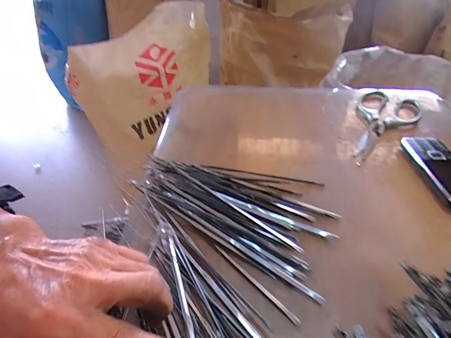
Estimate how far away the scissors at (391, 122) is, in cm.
45.3
